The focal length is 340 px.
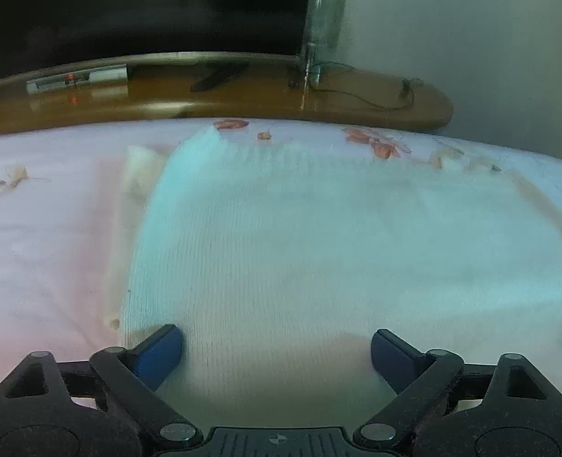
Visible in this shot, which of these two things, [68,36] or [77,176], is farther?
[68,36]

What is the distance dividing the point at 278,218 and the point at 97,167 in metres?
0.153

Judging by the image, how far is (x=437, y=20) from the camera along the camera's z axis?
88.5cm

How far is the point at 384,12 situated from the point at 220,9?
55.1 centimetres

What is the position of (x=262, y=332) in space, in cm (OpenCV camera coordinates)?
(-0.9, 4.8, 15.4)

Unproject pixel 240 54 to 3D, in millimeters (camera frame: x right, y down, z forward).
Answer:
(-89, -394, 695)

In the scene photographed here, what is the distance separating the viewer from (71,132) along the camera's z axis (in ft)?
0.956

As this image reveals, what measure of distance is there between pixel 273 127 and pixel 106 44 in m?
0.572

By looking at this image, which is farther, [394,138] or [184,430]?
[394,138]

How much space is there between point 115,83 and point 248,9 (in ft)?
1.126

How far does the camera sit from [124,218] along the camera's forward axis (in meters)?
0.201

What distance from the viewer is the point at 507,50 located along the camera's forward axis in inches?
37.05

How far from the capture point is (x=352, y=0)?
84.3 centimetres

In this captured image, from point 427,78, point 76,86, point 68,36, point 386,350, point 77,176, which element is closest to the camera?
point 386,350

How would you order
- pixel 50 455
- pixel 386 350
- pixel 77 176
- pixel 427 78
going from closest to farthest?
pixel 50 455 < pixel 386 350 < pixel 77 176 < pixel 427 78

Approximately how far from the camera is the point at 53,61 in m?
0.597

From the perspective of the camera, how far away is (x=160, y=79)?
0.691 m

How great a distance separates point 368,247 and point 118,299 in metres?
0.149

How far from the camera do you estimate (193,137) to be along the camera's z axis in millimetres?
286

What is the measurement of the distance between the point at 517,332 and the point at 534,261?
0.091 metres

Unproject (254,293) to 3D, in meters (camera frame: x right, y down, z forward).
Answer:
(-0.013, 0.033, 0.171)

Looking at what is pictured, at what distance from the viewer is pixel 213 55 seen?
2.248 feet

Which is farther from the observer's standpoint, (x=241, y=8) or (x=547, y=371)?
(x=241, y=8)
